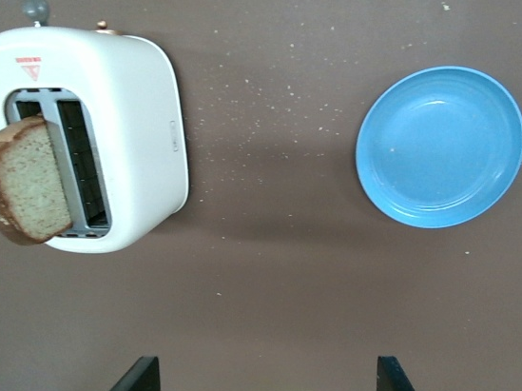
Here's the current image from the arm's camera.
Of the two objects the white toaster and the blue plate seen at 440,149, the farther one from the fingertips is the blue plate.
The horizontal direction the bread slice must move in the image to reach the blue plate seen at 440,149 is right.
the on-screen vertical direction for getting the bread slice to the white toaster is up
